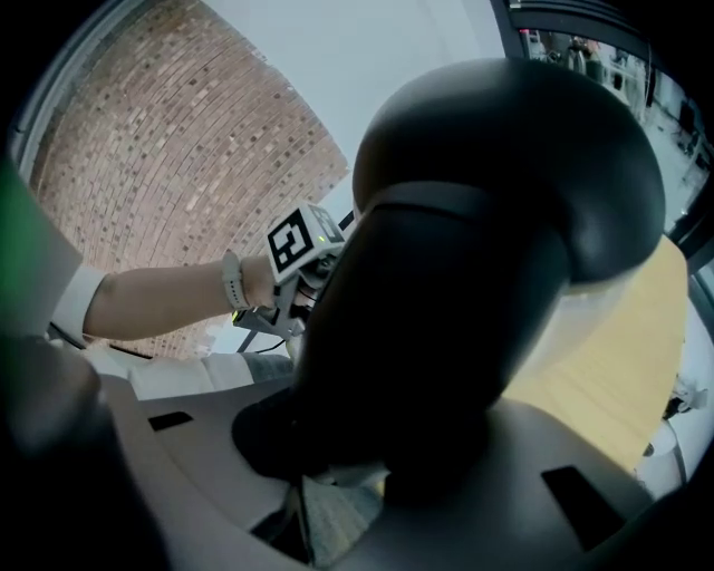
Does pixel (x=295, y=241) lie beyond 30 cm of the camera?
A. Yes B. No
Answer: B
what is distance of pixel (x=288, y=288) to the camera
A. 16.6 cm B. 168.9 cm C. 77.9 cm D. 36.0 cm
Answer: A
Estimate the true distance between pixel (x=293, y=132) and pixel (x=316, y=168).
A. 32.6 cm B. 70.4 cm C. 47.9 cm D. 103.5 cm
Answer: A
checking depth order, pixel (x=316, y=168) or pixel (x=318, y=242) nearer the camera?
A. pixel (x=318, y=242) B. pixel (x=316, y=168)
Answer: A
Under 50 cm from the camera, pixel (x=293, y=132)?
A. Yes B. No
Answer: B
